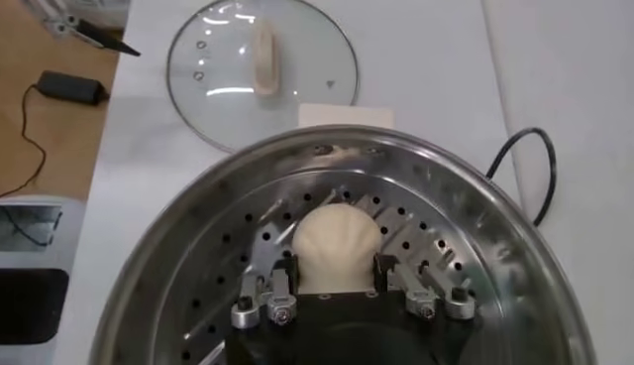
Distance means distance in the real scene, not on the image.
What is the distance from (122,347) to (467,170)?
251 millimetres

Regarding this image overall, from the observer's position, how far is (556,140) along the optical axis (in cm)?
49.3

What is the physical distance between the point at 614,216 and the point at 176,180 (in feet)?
2.015

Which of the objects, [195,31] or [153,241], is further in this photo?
[195,31]

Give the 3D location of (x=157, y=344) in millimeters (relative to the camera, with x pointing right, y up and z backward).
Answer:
(-114, -109, -227)

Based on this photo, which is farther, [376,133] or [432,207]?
[432,207]

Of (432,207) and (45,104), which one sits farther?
(45,104)

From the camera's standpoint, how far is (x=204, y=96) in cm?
45.7

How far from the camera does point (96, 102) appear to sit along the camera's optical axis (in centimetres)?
121.8

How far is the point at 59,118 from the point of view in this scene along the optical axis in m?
1.188

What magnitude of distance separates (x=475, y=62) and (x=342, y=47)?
0.736ft

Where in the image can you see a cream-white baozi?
(337, 243)

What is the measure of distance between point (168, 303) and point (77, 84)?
1.313 meters

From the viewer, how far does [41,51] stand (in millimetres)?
1257

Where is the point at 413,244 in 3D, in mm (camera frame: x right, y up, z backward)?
(83, -49, -287)

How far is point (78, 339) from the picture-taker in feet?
1.190

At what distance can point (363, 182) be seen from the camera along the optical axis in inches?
11.63

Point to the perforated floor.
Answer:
[208,287]

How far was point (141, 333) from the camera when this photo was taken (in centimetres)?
21.0
